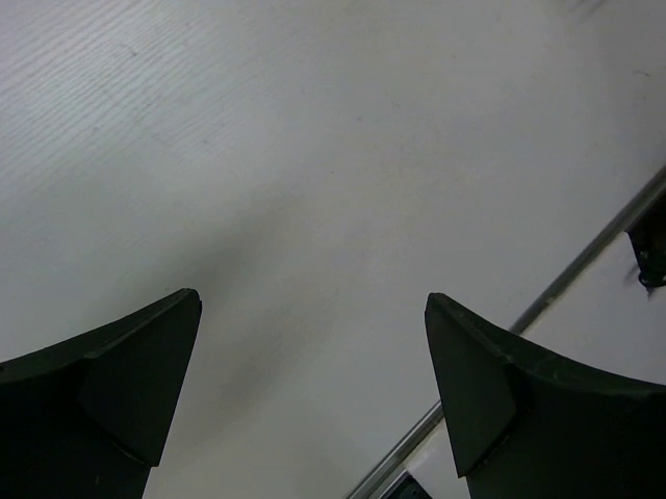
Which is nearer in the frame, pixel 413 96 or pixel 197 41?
pixel 197 41

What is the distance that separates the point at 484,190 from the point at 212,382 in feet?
1.062

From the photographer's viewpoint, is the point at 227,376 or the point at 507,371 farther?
the point at 227,376

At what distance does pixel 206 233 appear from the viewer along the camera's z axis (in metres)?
0.321

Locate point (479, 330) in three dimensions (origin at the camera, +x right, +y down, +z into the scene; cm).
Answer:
(3.9, 1.9, 10.3)

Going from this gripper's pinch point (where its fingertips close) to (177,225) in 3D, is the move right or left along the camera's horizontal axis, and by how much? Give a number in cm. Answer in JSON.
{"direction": "left", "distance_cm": 10.7}

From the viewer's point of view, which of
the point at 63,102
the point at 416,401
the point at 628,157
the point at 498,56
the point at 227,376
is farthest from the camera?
the point at 628,157

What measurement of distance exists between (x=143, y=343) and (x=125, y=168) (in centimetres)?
22.2

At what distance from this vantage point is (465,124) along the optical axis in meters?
0.399

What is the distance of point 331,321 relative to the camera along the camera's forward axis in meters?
0.381

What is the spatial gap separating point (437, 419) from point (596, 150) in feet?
1.210

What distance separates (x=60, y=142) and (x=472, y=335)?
28.9cm

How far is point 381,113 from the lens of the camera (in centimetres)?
36.1

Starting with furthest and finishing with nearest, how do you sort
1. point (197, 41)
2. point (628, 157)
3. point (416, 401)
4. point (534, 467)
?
1. point (628, 157)
2. point (416, 401)
3. point (197, 41)
4. point (534, 467)

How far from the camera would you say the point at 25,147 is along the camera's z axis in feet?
0.866

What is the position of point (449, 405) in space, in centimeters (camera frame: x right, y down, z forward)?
(3.7, 4.6, 12.2)

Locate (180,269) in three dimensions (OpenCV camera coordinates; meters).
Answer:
(-0.113, 0.013, 0.318)

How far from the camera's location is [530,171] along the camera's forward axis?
0.444 meters

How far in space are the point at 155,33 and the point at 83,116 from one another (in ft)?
0.249

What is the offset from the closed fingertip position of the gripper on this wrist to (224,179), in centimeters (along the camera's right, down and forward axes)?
(-7.3, -7.4, 16.9)

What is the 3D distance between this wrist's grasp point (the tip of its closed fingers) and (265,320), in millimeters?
214

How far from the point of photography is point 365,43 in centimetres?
34.3

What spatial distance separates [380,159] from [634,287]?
1.449ft

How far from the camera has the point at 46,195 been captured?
0.273 meters

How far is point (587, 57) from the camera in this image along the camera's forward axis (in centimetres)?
44.6

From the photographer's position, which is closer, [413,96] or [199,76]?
[199,76]

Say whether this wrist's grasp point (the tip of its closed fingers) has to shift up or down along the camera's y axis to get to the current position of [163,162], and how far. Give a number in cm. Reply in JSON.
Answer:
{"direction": "up", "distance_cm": 8.3}
